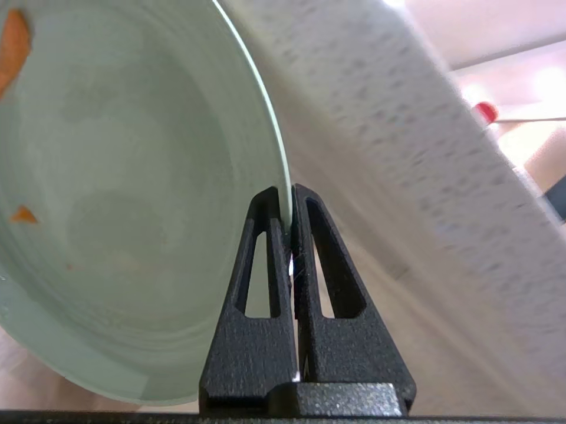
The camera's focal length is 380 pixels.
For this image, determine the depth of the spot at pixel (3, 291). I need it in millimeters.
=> ~196 mm.
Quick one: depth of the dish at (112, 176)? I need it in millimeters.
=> ~176 mm.
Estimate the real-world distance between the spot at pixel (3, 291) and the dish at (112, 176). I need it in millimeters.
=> ~96 mm.
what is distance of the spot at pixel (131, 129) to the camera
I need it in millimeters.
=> ~166 mm.
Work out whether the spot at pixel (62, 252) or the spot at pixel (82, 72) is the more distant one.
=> The spot at pixel (62, 252).
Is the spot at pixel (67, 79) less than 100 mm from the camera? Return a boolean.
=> False
